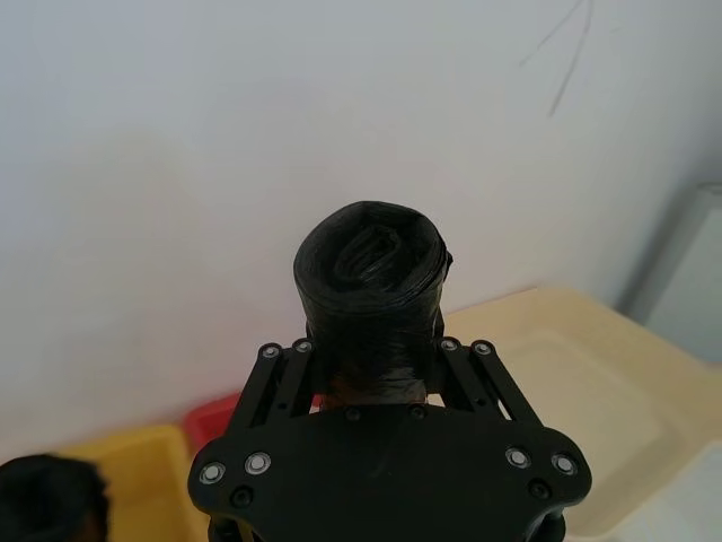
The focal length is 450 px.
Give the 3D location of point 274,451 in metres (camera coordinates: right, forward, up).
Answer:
(-0.021, 0.109, -0.044)

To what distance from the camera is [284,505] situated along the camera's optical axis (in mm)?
95

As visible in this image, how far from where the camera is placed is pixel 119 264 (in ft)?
0.863

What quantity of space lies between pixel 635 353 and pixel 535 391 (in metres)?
0.150

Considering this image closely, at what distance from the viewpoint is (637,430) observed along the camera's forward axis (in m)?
0.546

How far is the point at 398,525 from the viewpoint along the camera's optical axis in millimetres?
90

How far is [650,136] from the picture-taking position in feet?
2.178

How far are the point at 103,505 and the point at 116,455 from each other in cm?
12.8

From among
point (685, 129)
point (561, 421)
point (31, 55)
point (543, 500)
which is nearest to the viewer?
point (543, 500)

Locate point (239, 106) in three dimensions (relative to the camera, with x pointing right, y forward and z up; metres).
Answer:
(-0.072, 0.267, 0.100)

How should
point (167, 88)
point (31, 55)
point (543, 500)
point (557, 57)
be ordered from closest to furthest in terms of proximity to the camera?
point (543, 500)
point (31, 55)
point (167, 88)
point (557, 57)

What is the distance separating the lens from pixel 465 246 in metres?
0.503

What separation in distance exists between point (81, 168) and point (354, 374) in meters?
0.186

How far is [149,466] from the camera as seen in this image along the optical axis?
0.337 metres

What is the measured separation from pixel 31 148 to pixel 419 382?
8.33 inches

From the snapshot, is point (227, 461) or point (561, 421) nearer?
point (227, 461)

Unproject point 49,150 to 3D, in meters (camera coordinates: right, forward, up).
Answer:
(-0.153, 0.216, 0.060)

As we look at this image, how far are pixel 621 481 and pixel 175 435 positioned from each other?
450 millimetres

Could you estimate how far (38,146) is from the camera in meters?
0.213

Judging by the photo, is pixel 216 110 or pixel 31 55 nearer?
pixel 31 55

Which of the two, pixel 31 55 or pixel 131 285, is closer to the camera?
pixel 31 55

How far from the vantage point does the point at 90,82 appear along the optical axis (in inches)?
8.47

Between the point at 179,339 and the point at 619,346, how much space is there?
0.578 metres
